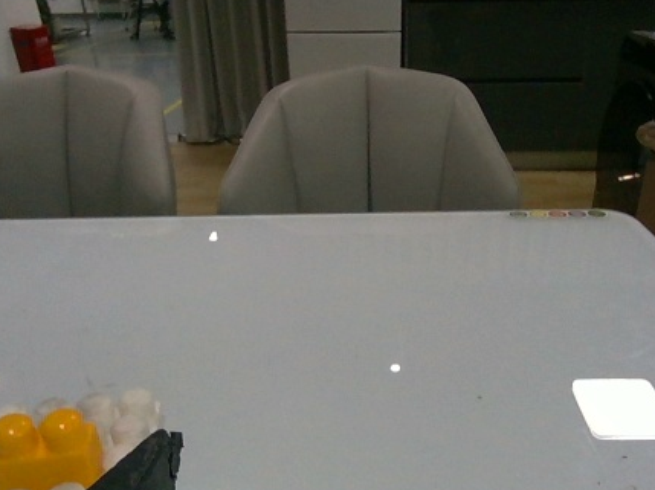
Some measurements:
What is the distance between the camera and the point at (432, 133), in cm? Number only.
95
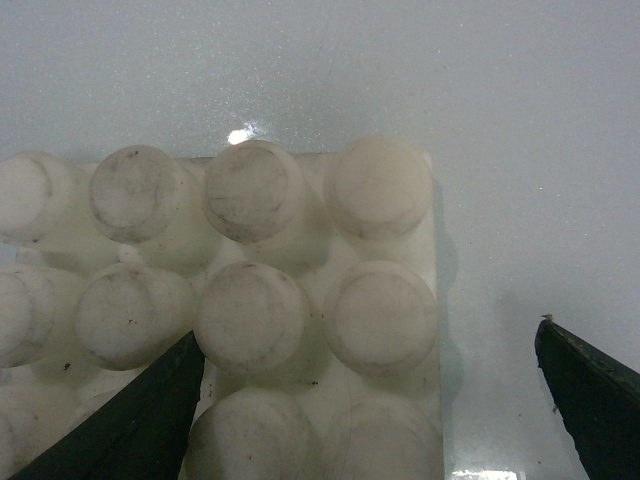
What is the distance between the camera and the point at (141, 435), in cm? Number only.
7
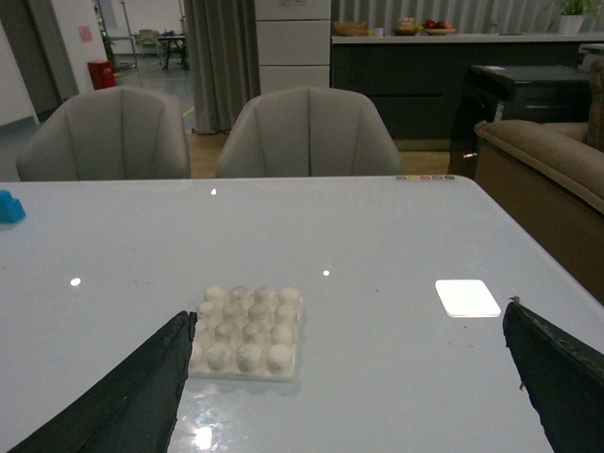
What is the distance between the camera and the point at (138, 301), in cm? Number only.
51
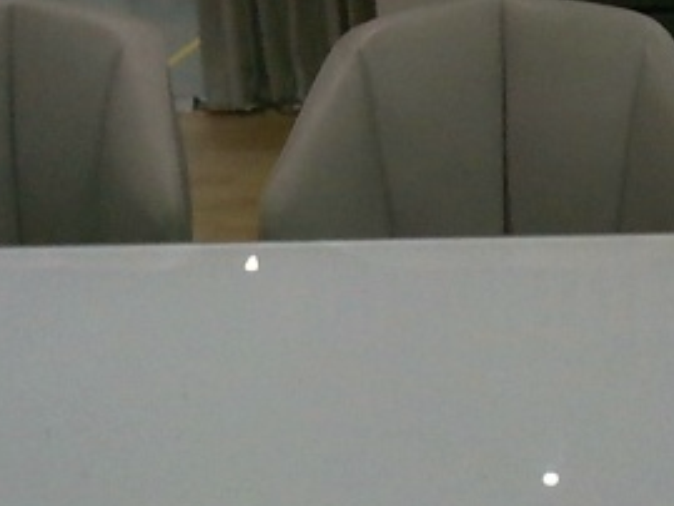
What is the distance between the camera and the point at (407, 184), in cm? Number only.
96
